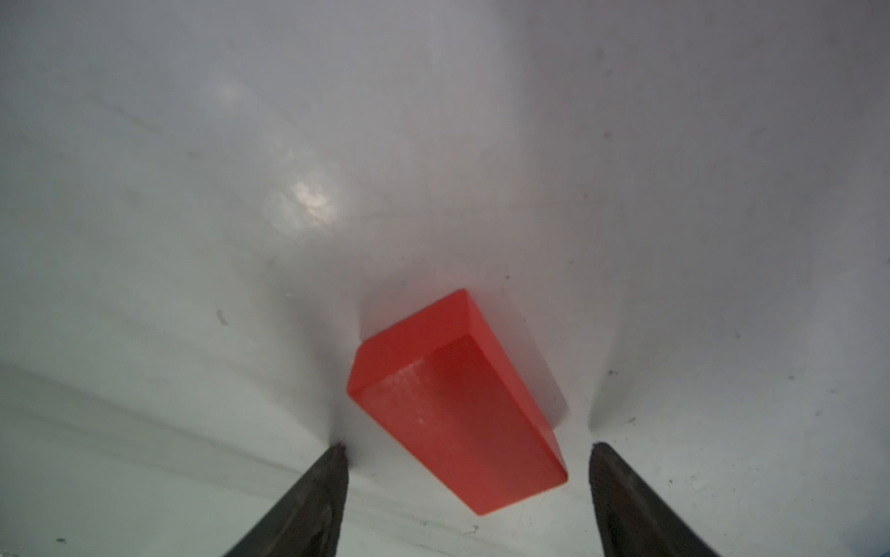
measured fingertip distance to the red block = 0.033m
